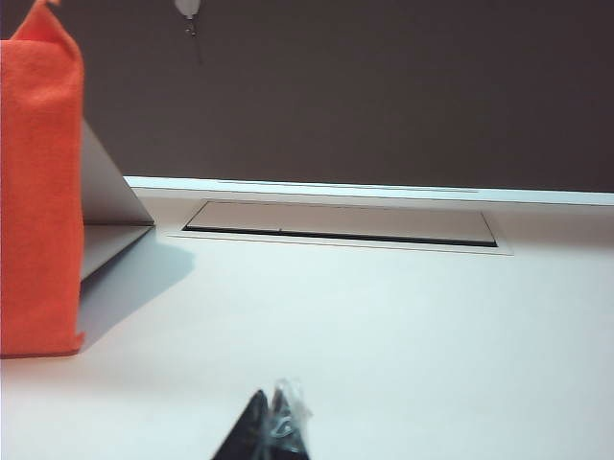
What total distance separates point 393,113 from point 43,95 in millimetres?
394

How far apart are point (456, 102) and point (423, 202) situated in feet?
0.451

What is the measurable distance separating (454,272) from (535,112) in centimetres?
24.8

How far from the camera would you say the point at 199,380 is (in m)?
0.317

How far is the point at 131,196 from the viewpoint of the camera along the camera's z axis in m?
0.491

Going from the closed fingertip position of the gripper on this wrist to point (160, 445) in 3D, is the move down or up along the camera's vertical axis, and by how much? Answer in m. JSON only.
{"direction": "down", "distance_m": 0.096}

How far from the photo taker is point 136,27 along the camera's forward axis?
1.824 ft

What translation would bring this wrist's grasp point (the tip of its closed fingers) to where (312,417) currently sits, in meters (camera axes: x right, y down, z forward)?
(0.009, 0.087, 0.192)

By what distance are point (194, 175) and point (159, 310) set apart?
0.294 meters

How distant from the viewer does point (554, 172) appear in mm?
575

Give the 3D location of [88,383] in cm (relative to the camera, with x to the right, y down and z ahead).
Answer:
(-16.0, 11.1, 31.4)

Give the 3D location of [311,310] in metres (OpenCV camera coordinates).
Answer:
(-0.001, 0.073, 0.393)

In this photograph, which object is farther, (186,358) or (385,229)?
(385,229)

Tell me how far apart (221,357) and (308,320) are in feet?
0.267

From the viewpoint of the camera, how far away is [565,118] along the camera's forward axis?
0.542 meters

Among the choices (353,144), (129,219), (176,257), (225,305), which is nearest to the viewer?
(225,305)

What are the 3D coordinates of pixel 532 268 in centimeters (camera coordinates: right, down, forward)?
(22.9, 4.2, 45.5)

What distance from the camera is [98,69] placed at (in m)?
0.587

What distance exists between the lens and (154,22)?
0.551m

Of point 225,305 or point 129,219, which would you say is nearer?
point 225,305

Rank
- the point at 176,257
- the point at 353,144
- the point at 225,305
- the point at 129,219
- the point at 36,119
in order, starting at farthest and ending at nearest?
the point at 353,144
the point at 129,219
the point at 176,257
the point at 225,305
the point at 36,119

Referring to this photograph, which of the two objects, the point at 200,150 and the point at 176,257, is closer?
the point at 176,257

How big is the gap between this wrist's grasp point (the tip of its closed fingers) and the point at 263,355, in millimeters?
255

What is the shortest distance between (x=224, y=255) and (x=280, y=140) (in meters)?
0.200

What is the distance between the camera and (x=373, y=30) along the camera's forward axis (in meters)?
0.523

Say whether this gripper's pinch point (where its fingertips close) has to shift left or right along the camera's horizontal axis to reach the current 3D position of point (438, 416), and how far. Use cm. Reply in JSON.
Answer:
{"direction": "right", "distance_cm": 9.2}

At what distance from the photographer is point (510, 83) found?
0.531 metres
